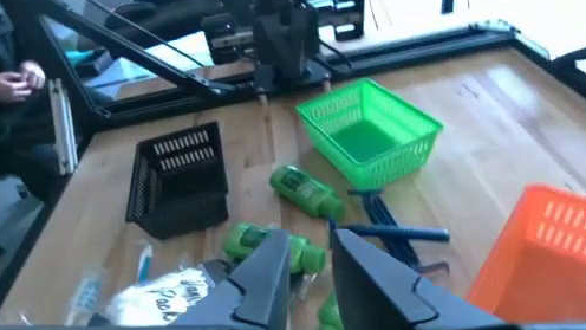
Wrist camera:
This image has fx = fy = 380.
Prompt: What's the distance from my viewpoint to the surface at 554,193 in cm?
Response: About 32.2 cm.

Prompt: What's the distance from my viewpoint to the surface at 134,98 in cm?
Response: About 68.8 cm.

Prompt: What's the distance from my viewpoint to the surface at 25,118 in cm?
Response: About 67.7 cm.

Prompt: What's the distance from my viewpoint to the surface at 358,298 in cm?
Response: About 8.1 cm.

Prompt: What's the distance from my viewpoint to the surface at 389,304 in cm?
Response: About 6.6 cm.

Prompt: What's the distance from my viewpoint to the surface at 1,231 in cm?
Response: About 173.3 cm.

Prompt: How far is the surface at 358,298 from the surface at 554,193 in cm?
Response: About 31.6 cm, straight-line.

